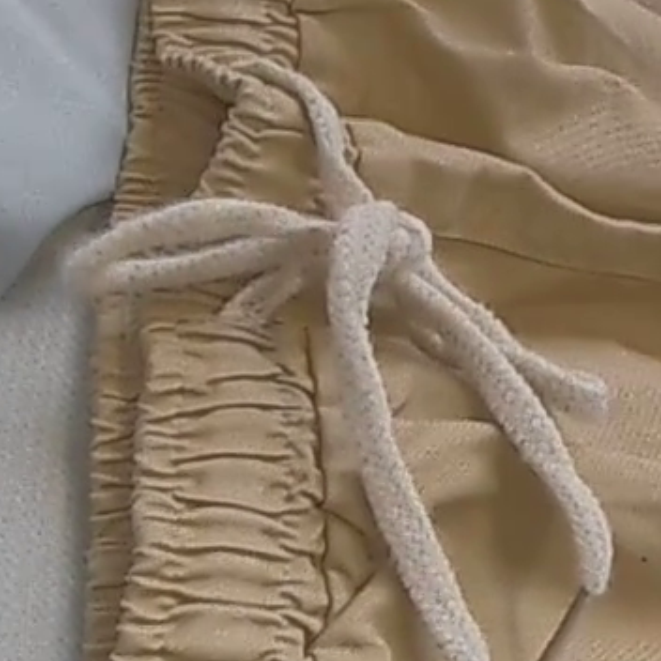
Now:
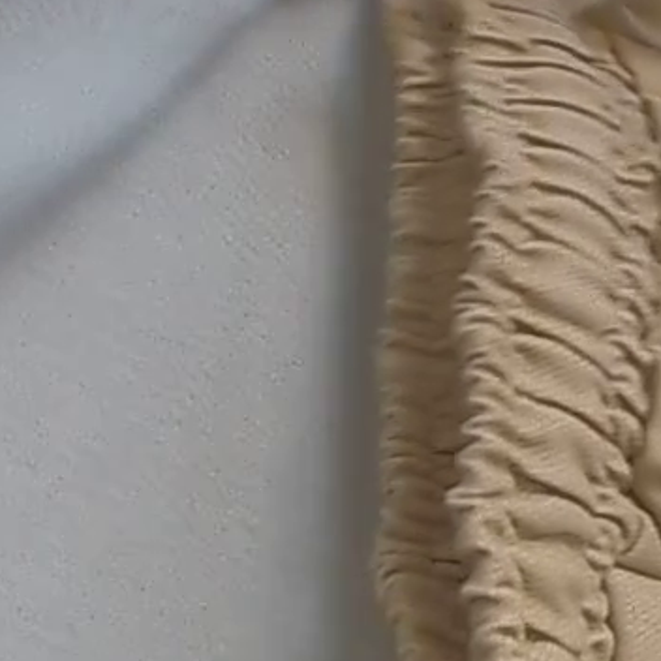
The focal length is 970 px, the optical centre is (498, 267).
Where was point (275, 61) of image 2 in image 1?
out of view
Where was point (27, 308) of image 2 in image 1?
out of view
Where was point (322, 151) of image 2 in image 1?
[37, 448]
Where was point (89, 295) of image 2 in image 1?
out of view
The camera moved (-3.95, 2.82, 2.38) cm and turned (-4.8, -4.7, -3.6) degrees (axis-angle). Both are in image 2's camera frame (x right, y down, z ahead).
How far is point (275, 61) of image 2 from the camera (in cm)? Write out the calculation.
In image 1: out of view, so can't triangulate
Depth by eye ≈ 13.3 cm
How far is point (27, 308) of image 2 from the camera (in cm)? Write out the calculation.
In image 1: out of view, so can't triangulate
Depth by eye ≈ 9.9 cm
